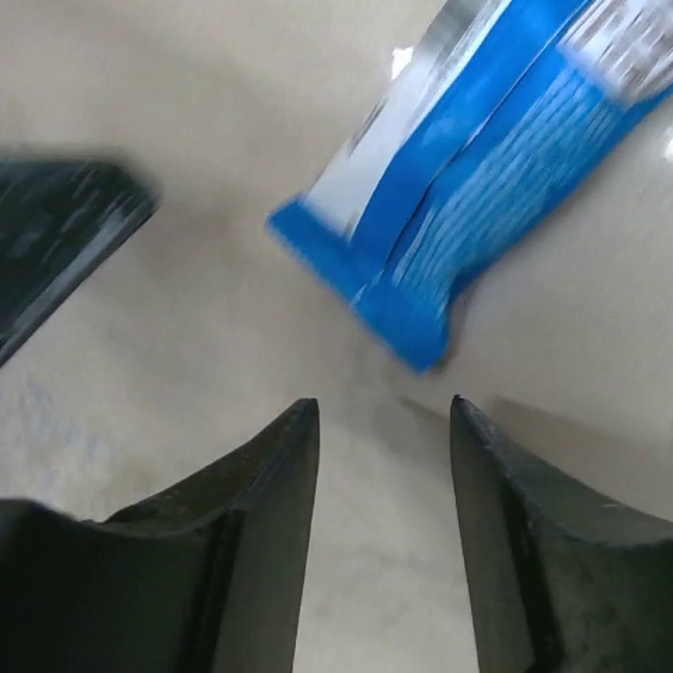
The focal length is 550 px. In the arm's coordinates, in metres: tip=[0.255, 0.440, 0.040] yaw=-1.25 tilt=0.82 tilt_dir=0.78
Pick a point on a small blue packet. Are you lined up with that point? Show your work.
Small blue packet: pixel (515, 94)
Going straight down, the gripper lands at: (417, 391)
Error right in the picture ~ 0.033 m
Error up in the picture ~ 0.078 m
Picture right, in the arm's axes = (cos(yaw), sin(yaw)) = (cos(-1.25), sin(-1.25)) = (0.315, -0.949)
Picture up, in the arm's axes = (-sin(yaw), cos(yaw)) = (0.949, 0.315)
Move = error right * picture right + error up * picture up = 0.033 * (0.315, -0.949) + 0.078 * (0.949, 0.315) = (0.084, -0.007) m
Goal = tip + move = (0.255, 0.440) + (0.084, -0.007) = (0.339, 0.433) m
Distance to move = sqrt(0.084**2 + (-0.007)**2) = 0.084 m
Lined up (within 0.02 m)? 0.084 >= 0.02, so no
